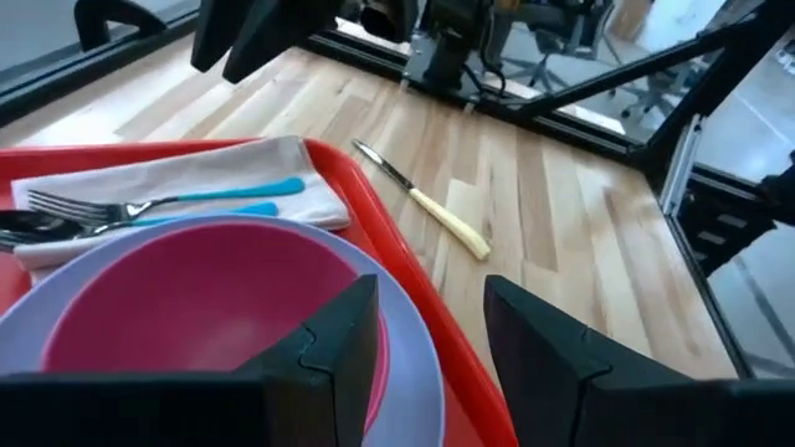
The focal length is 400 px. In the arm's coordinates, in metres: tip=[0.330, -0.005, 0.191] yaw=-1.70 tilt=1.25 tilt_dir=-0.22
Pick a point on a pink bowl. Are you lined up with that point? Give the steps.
Pink bowl: at (200, 298)
Going straight down, the gripper lands: below the picture
Offset right in the picture: about -0.099 m
Offset up in the picture: about 0.087 m
Picture right, in the arm's axes = (cos(yaw), sin(yaw)) = (cos(-1.70), sin(-1.70)) = (-0.129, -0.992)
Picture up, in the arm's axes = (-sin(yaw), cos(yaw)) = (0.992, -0.129)
Move = offset right * picture right + offset up * picture up = -0.099 * (-0.129, -0.992) + 0.087 * (0.992, -0.129) = (0.099, 0.087) m
Goal = tip + move = (0.330, -0.005) + (0.099, 0.087) = (0.429, 0.082) m
Length of the move = sqrt(0.099^2 + 0.087^2) = 0.132 m
Lined up (within 0.02 m)? 0.132 >= 0.02, so no
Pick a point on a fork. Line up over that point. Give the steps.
Fork: at (95, 215)
Going straight down, the gripper lands: below the picture
Offset right in the picture: about -0.207 m
Offset up in the picture: about 0.169 m
Picture right, in the arm's axes = (cos(yaw), sin(yaw)) = (cos(-1.70), sin(-1.70)) = (-0.129, -0.992)
Picture up, in the arm's axes = (-sin(yaw), cos(yaw)) = (0.992, -0.129)
Move = offset right * picture right + offset up * picture up = -0.207 * (-0.129, -0.992) + 0.169 * (0.992, -0.129) = (0.194, 0.184) m
Goal = tip + move = (0.330, -0.005) + (0.194, 0.184) = (0.524, 0.179) m
Length of the move = sqrt(0.194^2 + 0.184^2) = 0.267 m
Lined up to begin with (within 0.02 m)? 0.267 >= 0.02, so no
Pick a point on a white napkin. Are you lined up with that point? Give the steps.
White napkin: at (246, 165)
Going straight down, the gripper lands: below the picture
Offset right in the picture: about -0.124 m
Offset up in the picture: about 0.269 m
Picture right, in the arm's axes = (cos(yaw), sin(yaw)) = (cos(-1.70), sin(-1.70)) = (-0.129, -0.992)
Picture up, in the arm's axes = (-sin(yaw), cos(yaw)) = (0.992, -0.129)
Move = offset right * picture right + offset up * picture up = -0.124 * (-0.129, -0.992) + 0.269 * (0.992, -0.129) = (0.283, 0.088) m
Goal = tip + move = (0.330, -0.005) + (0.283, 0.088) = (0.613, 0.083) m
Length of the move = sqrt(0.283^2 + 0.088^2) = 0.296 m
Lined up (within 0.02 m)? 0.296 >= 0.02, so no
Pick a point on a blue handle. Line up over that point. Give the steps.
Blue handle: at (291, 185)
Going straight down, the gripper lands: below the picture
Offset right in the picture: about -0.077 m
Offset up in the picture: about 0.260 m
Picture right, in the arm's axes = (cos(yaw), sin(yaw)) = (cos(-1.70), sin(-1.70)) = (-0.129, -0.992)
Picture up, in the arm's axes = (-sin(yaw), cos(yaw)) = (0.992, -0.129)
Move = offset right * picture right + offset up * picture up = -0.077 * (-0.129, -0.992) + 0.260 * (0.992, -0.129) = (0.268, 0.043) m
Goal = tip + move = (0.330, -0.005) + (0.268, 0.043) = (0.598, 0.038) m
Length of the move = sqrt(0.268^2 + 0.043^2) = 0.271 m
Lined up to begin with (within 0.02 m)? 0.271 >= 0.02, so no
